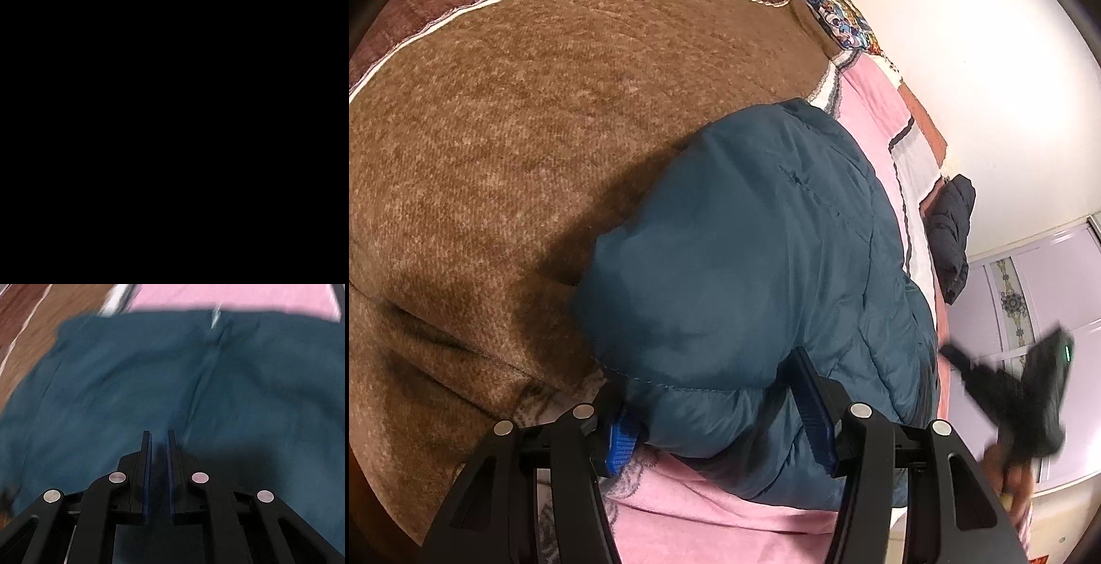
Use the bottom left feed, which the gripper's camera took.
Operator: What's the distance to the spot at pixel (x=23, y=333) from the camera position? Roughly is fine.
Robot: Approx. 41 cm
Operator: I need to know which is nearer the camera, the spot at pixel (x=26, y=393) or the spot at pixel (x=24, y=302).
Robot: The spot at pixel (x=26, y=393)
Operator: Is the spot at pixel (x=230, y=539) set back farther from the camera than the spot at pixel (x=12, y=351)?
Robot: No
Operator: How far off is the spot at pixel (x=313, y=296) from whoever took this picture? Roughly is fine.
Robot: Approx. 21 cm
